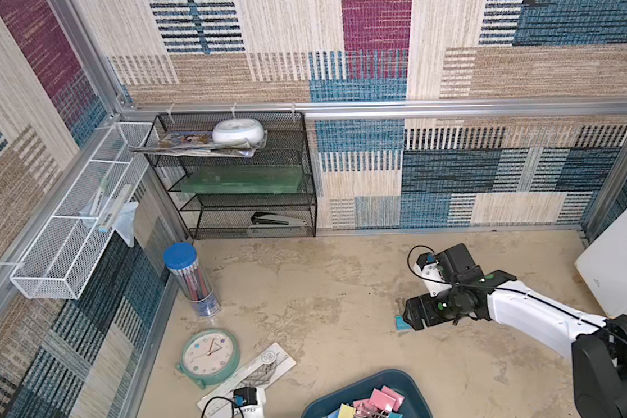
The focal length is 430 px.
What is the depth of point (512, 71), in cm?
91.5
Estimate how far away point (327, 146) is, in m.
1.054
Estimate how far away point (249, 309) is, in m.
1.064
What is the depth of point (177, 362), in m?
0.936
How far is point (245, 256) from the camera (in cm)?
117.8
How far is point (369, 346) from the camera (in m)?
0.997
